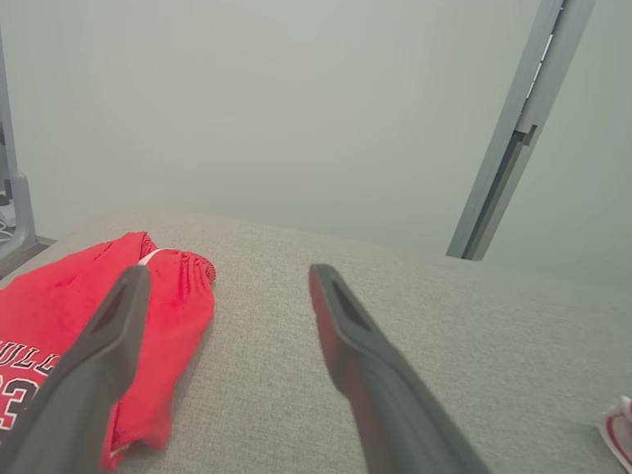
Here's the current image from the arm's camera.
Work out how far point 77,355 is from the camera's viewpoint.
About 7.0 cm.
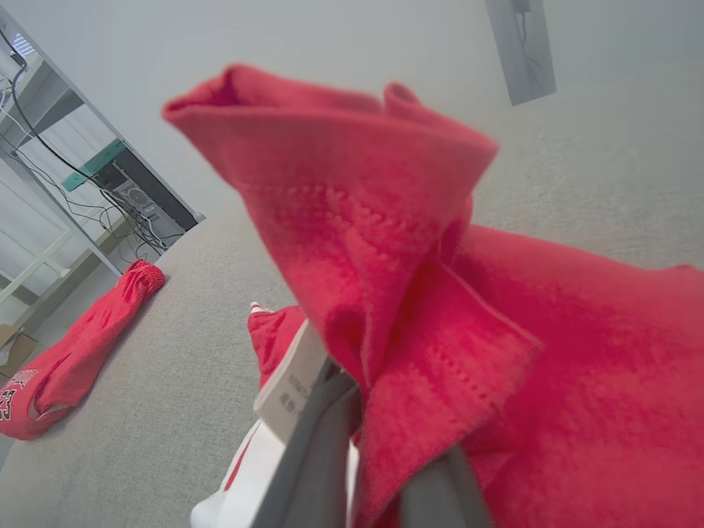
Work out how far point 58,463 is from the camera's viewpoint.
About 32.4 cm.
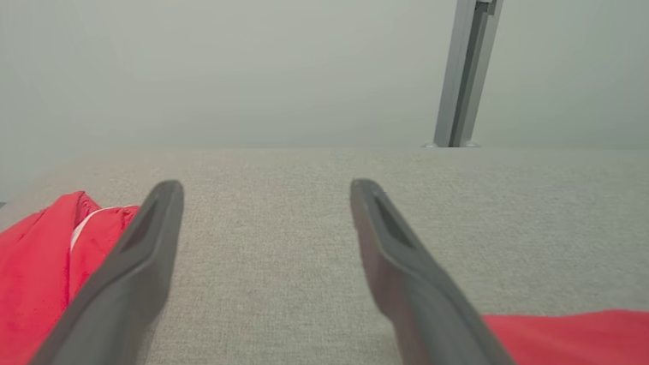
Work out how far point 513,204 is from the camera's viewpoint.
About 37.6 cm.
